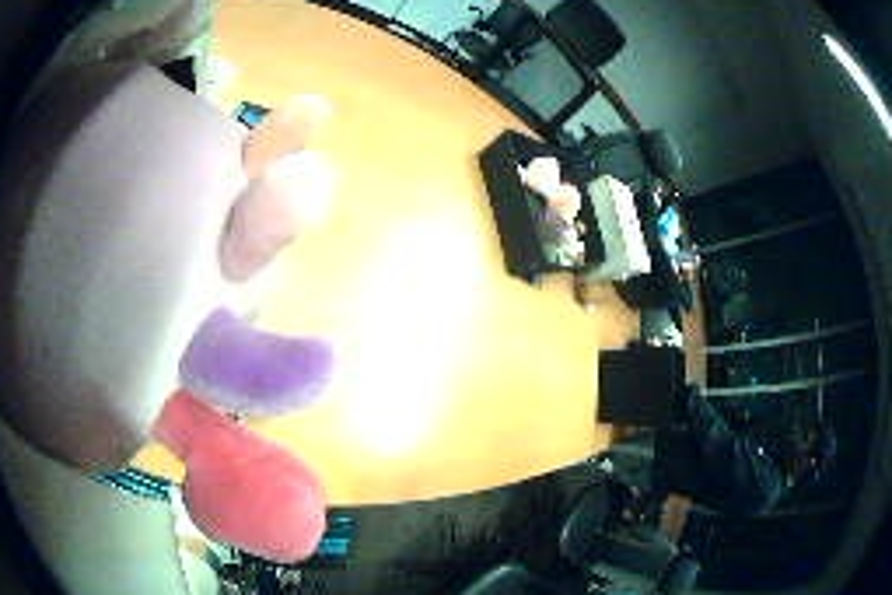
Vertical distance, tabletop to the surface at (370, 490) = 0 millimetres.
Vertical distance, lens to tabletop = 500 millimetres.
